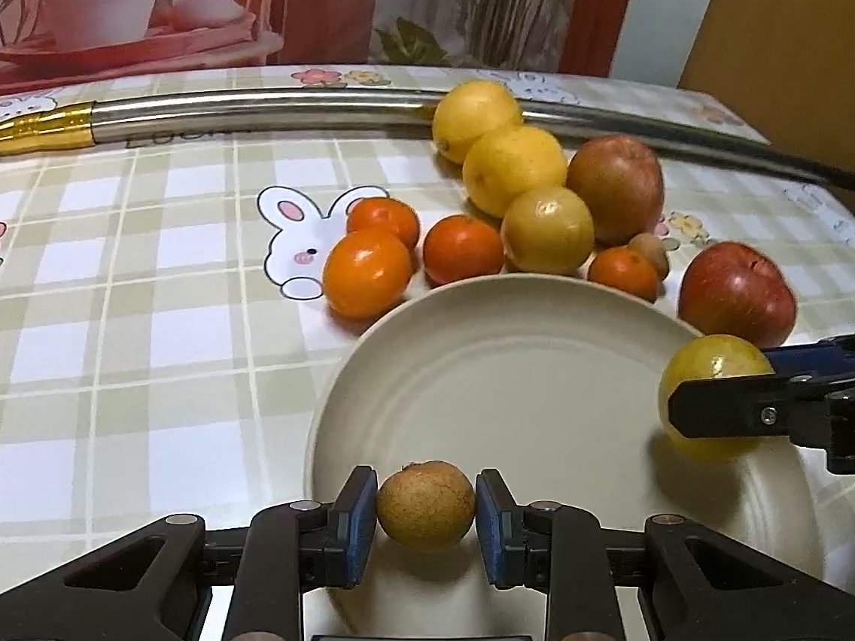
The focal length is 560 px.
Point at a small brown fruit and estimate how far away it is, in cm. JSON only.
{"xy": [424, 505], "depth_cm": 13.6}
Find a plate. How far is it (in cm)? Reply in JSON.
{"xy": [403, 368], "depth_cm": 20.6}
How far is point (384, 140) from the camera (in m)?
0.35
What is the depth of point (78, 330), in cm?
20.5
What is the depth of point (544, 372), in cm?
22.5
